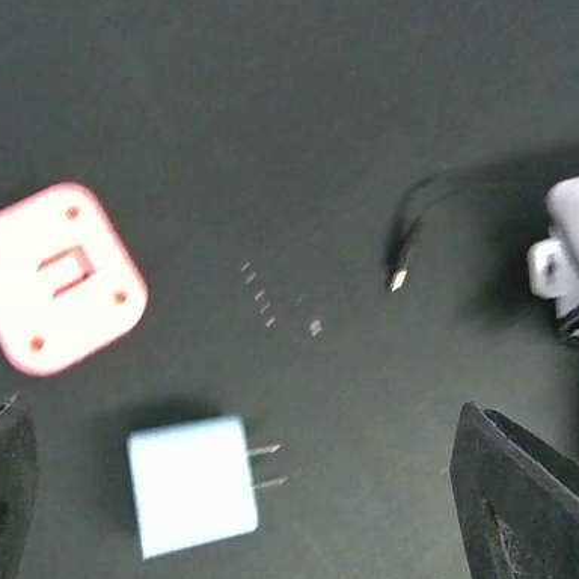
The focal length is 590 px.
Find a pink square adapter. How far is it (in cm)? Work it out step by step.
Location: (55, 275)
Edge pixels: (13, 205), (94, 354)
Apparent size = √((94 − 13)² + (354 − 205)²) = 170 px
Real size ≈ 6.7 cm
Distance from the camera = focal length × real size / apparent size = 590 × 6.7 / 170 = 23.3 cm
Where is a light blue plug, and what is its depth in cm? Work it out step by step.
Location: (195, 484)
Edge pixels: (196, 421), (217, 540)
Apparent size = √((217 − 196)² + (540 − 421)²) = 121 px
Real size ≈ 4.2 cm
Distance from the camera = focal length × real size / apparent size = 590 × 4.2 / 121 = 20.5 cm
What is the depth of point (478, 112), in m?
0.309
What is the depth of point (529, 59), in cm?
32.4
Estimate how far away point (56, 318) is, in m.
0.228
